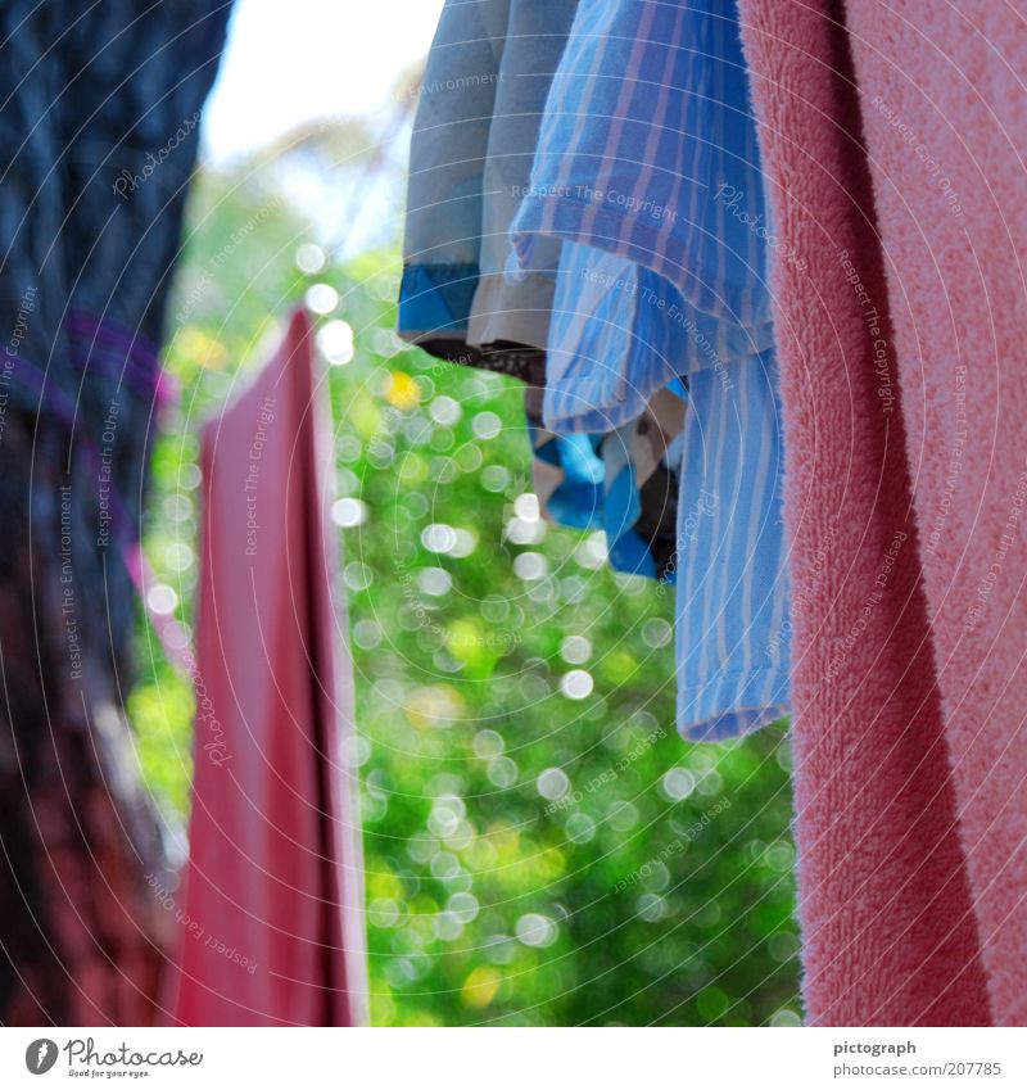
Input: What's the depth of the terry cloth towel seen at 270,724 in this frame in feet?
Output: ~5 feet.
